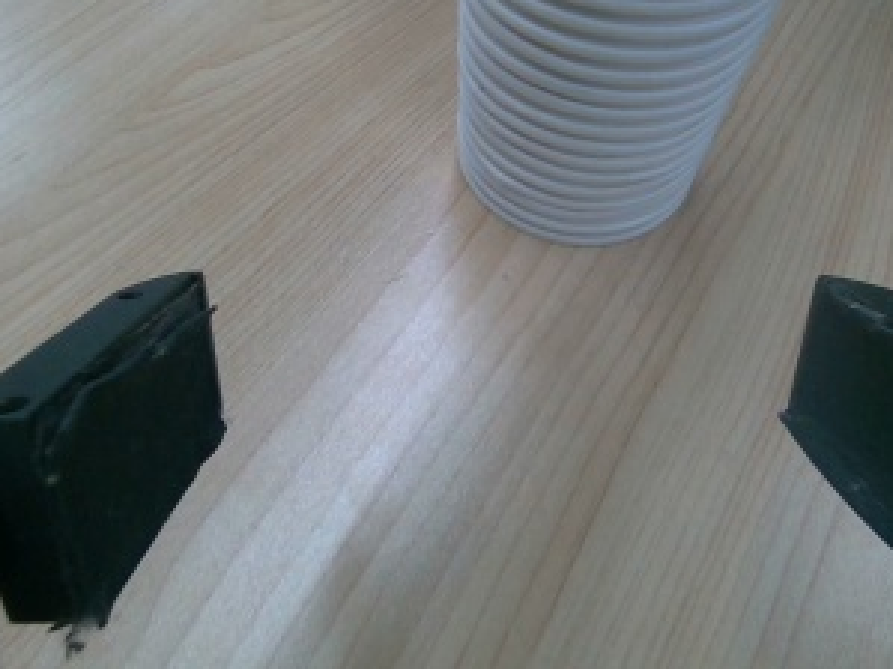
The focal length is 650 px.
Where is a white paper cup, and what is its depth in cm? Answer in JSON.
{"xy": [607, 37], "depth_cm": 12.9}
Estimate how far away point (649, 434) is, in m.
0.158
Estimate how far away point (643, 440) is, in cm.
15.7
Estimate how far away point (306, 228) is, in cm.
18.6
